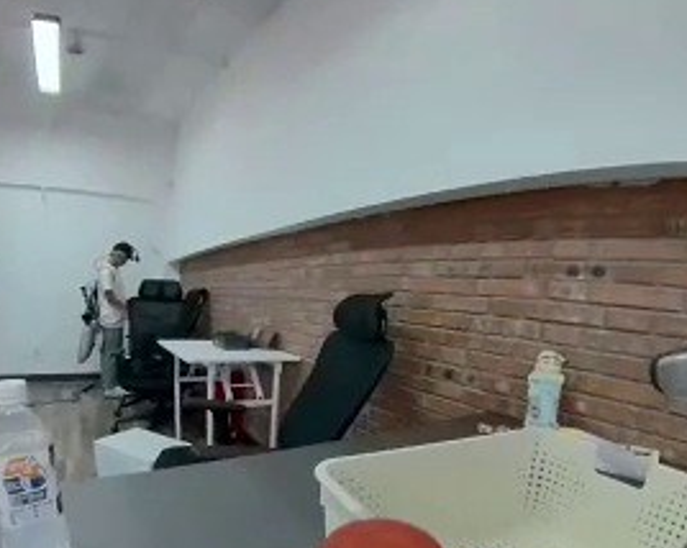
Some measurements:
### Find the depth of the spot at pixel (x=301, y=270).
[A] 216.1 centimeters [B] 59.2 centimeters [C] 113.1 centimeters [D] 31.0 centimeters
[A] 216.1 centimeters

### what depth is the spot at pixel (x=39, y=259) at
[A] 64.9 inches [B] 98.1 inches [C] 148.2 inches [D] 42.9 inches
[C] 148.2 inches

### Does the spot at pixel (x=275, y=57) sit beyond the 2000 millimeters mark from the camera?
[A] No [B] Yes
[B] Yes

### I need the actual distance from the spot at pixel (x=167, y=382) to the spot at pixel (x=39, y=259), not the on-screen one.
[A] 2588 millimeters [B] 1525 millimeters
[A] 2588 millimeters

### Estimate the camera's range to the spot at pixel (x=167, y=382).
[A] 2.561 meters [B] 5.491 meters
[A] 2.561 meters

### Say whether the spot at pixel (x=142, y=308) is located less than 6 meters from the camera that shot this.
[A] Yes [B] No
[A] Yes

